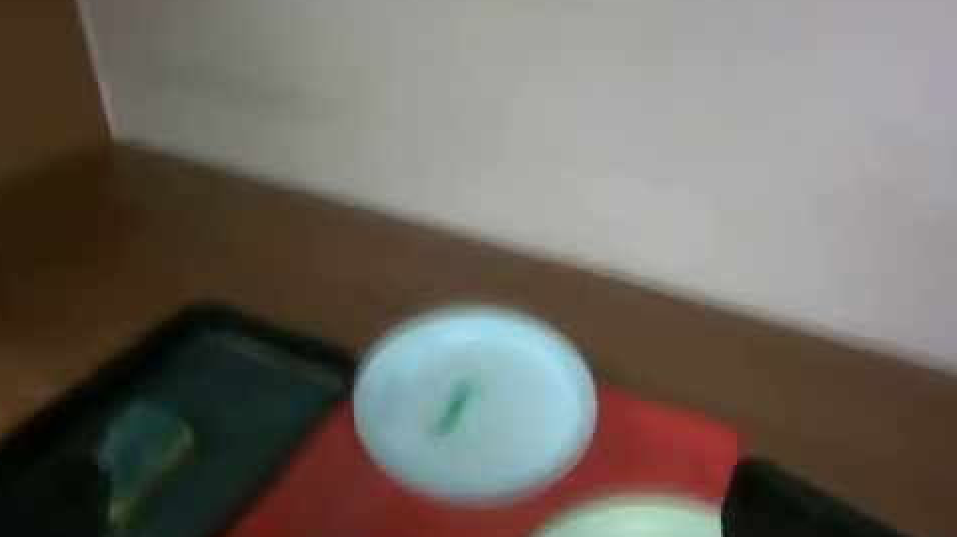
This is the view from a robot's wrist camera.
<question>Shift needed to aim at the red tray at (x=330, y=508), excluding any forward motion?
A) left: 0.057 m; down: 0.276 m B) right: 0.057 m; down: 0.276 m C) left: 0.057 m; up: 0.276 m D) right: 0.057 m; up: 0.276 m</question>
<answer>A) left: 0.057 m; down: 0.276 m</answer>
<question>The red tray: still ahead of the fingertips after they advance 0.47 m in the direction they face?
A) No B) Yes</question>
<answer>A) No</answer>
